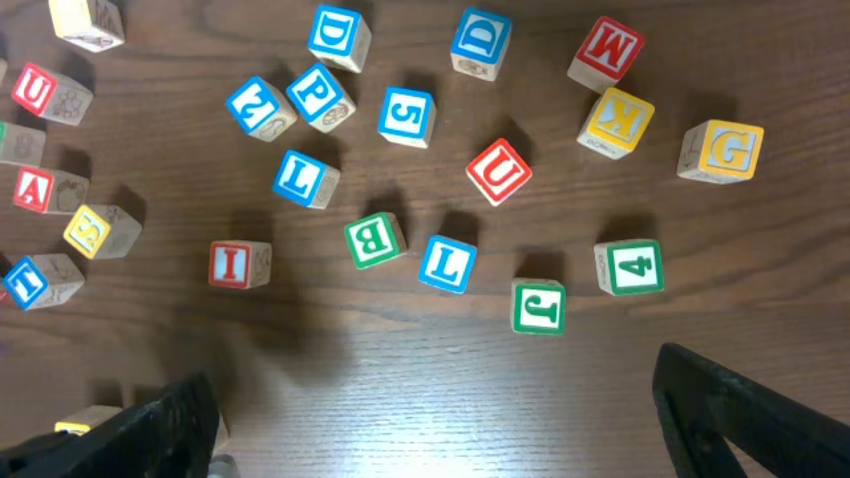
Q: If the photo were rotated 90 degrees clockwise, would the white picture cube @ (x=340, y=35) appear below or above the red-faced cube @ (x=497, y=171)? Return JSON.
A: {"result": "above"}
Q: If you traced a finger across the picture starting from its left side, would it hit the white picture cube @ (x=340, y=35) after the red-faced cube @ (x=497, y=171)? Return JSON.
A: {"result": "no"}
Q: Would the yellow-faced cube @ (x=620, y=114) be in the half of this photo touching the neighbouring image if the neighbour went on the right? Return JSON.
A: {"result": "yes"}
Q: If your eyes travel up the frame, which of the white picture cube @ (x=340, y=35) or the red-faced cube @ (x=497, y=171) is the final one they meet? Return JSON.
A: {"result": "the white picture cube"}
